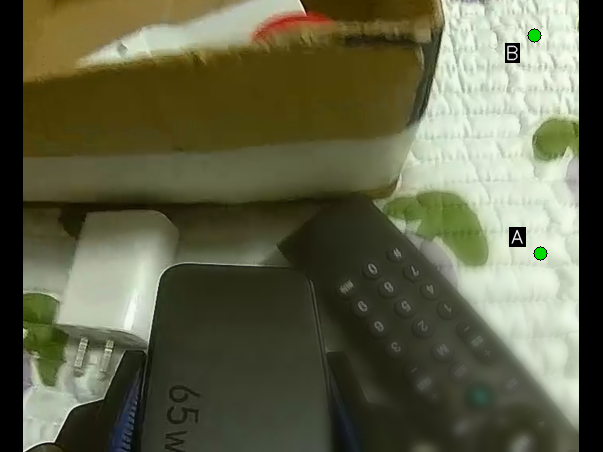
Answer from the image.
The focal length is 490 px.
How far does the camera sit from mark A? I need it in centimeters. Roughly 18.3 cm.
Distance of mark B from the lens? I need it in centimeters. The camera is 24.4 cm from mark B.
